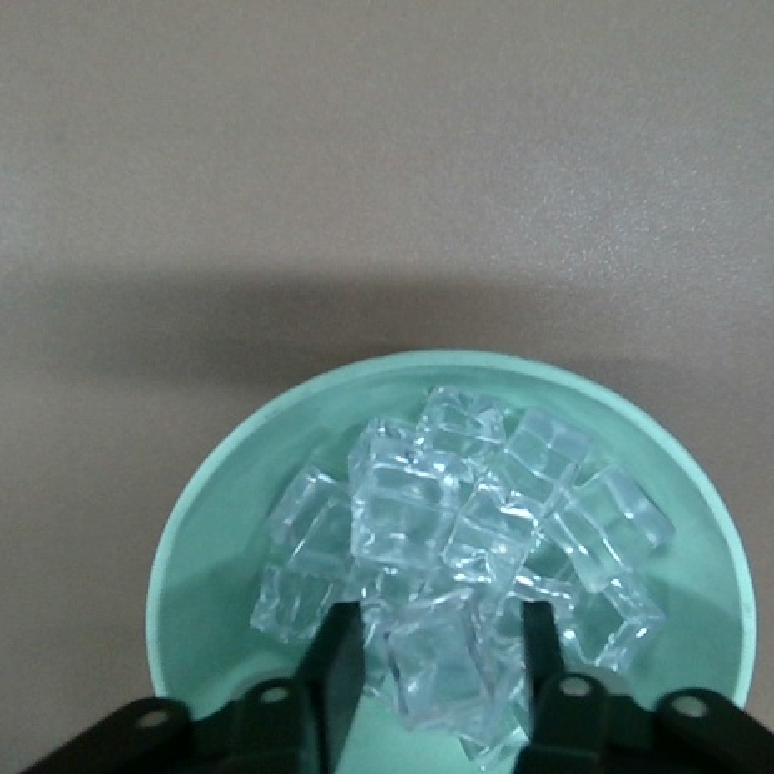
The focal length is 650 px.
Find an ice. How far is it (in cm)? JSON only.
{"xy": [608, 525], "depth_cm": 16.7}
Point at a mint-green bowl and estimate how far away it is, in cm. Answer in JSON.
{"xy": [205, 653], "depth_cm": 15.8}
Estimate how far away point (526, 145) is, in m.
0.174
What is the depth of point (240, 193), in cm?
17.7
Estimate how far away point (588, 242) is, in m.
0.179
